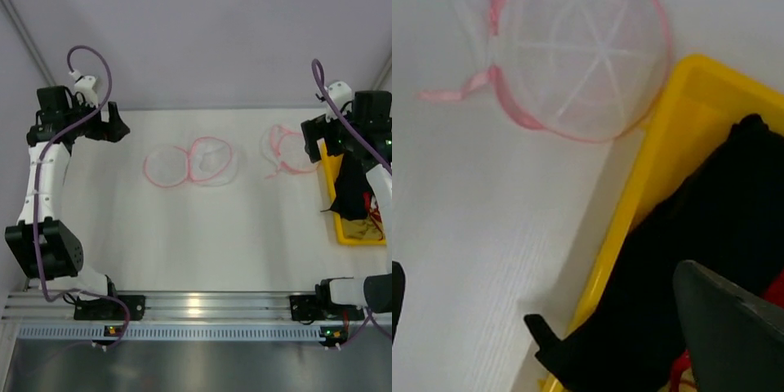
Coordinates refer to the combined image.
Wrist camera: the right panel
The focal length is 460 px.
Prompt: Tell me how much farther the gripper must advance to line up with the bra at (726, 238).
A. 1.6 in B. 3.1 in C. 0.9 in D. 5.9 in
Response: D. 5.9 in

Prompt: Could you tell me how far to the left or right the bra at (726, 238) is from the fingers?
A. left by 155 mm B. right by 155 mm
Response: B. right by 155 mm

